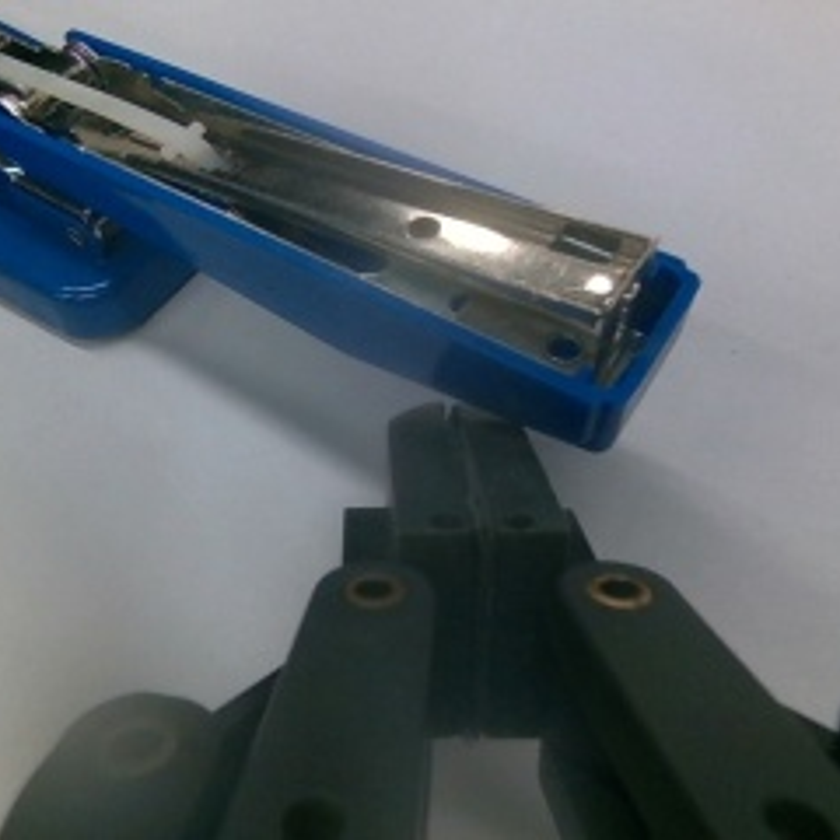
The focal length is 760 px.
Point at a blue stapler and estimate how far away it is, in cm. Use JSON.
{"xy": [85, 176], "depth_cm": 11.5}
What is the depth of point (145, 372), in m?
0.13
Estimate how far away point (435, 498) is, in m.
0.08
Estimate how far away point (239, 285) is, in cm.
11.2
